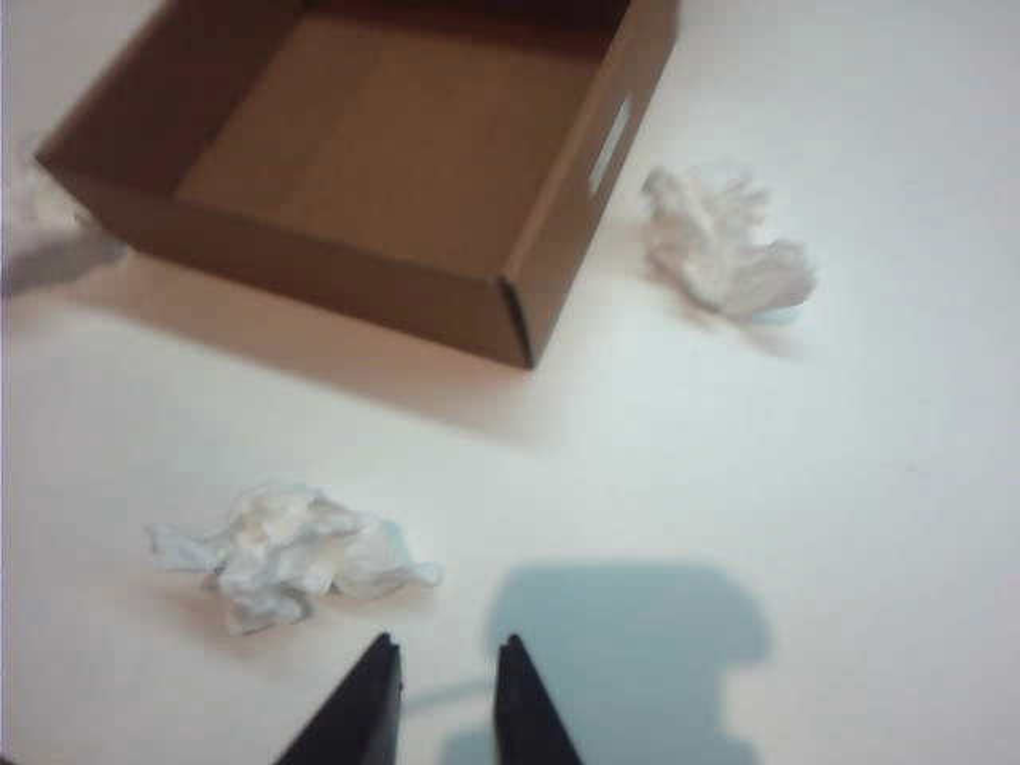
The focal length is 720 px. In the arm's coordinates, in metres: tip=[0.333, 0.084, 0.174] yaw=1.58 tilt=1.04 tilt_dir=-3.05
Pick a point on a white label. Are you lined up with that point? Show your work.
White label: pixel (622, 120)
Going straight down, the gripper lands at: (553, 724)
Error right in the picture ≈ 0.030 m
Error up in the picture ≈ 0.219 m
Picture right, in the arm's axes = (cos(yaw), sin(yaw)) = (cos(1.58), sin(1.58)) = (-0.009, 1.000)
Picture up, in the arm's axes = (-sin(yaw), cos(yaw)) = (-1.000, -0.009)
Move = error right × picture right + error up × picture up = 0.030 × (-0.009, 1.000) + 0.219 × (-1.000, -0.009) = (-0.219, 0.028) m
Goal = tip + move = (0.333, 0.084) + (-0.219, 0.028) = (0.114, 0.112) m
Distance to move = √((-0.219)² + 0.028²) = 0.221 m
Lined up (within 0.02 m)? 0.221 ≥ 0.02, so no
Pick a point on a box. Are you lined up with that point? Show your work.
Box: pixel (394, 163)
Going straight down, the gripper lands at: (553, 724)
Error right in the picture ≈ -0.075 m
Error up in the picture ≈ 0.235 m
Picture right, in the arm's axes = (cos(yaw), sin(yaw)) = (cos(1.58), sin(1.58)) = (-0.009, 1.000)
Picture up, in the arm's axes = (-sin(yaw), cos(yaw)) = (-1.000, -0.009)
Move = error right × picture right + error up × picture up = -0.075 × (-0.009, 1.000) + 0.235 × (-1.000, -0.009) = (-0.234, -0.077) m
Goal = tip + move = (0.333, 0.084) + (-0.234, -0.077) = (0.099, 0.007) m
Distance to move = √((-0.234)² + (-0.077)²) = 0.246 m
Lined up (within 0.02 m)? 0.246 ≥ 0.02, so no
